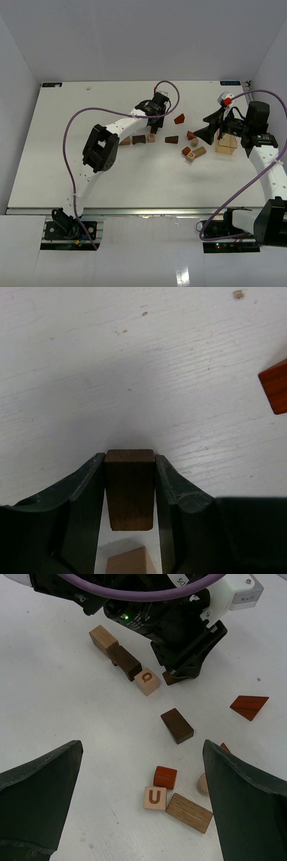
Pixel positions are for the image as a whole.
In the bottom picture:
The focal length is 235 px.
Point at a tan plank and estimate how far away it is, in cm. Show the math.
Pixel: (189, 812)
Opposite edges: (169, 802), (209, 823)
Size in pixels = √((209 - 169)² + (823 - 802)²) = 45 px
Real size ≈ 5.9 cm
Distance from the camera = focal length × real size / size in pixels = 235 × 5.9 / 45 = 30.8 cm
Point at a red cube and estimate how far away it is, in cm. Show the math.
Pixel: (165, 777)
Opposite edges: (154, 775), (175, 780)
Size in pixels = √((175 - 154)² + (780 - 775)²) = 22 px
Real size ≈ 3.1 cm
Distance from the camera = focal length × real size / size in pixels = 235 × 3.1 / 22 = 33.1 cm
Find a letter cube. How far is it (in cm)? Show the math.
Pixel: (147, 681)
Opposite edges: (140, 672), (154, 690)
Size in pixels = √((154 - 140)² + (690 - 672)²) = 23 px
Real size ≈ 3.9 cm
Distance from the camera = focal length × real size / size in pixels = 235 × 3.9 / 23 = 39.8 cm
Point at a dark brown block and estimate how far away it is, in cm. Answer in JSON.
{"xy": [177, 725], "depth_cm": 37.3}
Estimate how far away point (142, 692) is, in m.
0.423
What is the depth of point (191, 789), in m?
0.347
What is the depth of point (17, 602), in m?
0.564
